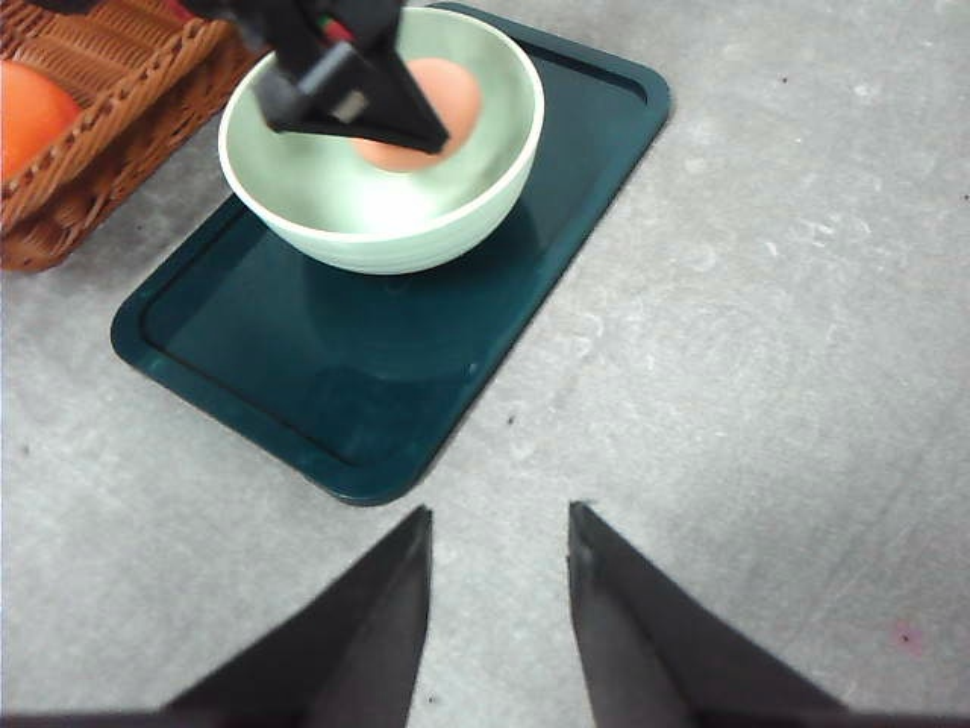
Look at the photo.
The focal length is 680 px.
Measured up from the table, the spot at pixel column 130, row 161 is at 19 millimetres.
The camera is 260 millimetres above the table.
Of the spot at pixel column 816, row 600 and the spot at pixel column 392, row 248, the spot at pixel column 392, row 248 is higher.
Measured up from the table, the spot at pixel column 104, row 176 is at 25 millimetres.
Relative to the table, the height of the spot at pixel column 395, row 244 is 56 millimetres.
